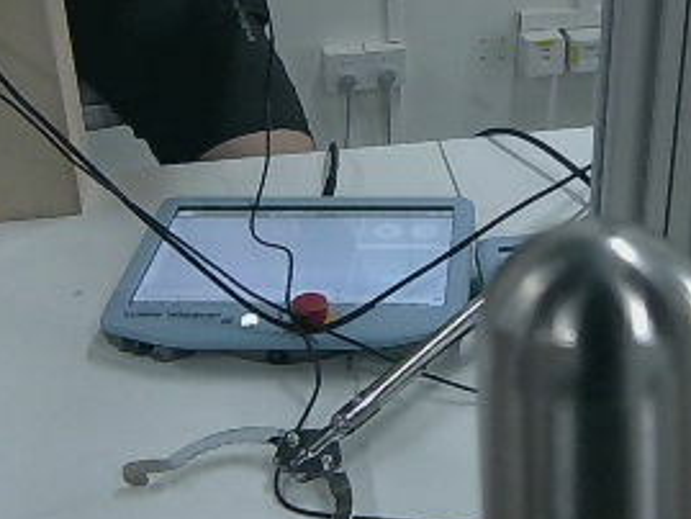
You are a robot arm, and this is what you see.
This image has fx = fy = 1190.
Which sits in front relative to the camera, the surface at [425, 355] or the surface at [535, 44]?
the surface at [425, 355]
Out of the surface at [499, 458] and the surface at [494, 80], which one is the farther away?
the surface at [494, 80]
How far off is the surface at [463, 484] from whoever took this picture?
86 cm
How far does the camera sit from the surface at [26, 376]?
100 cm
Estimate the distance between the camera and the surface at [134, 391].
97 cm
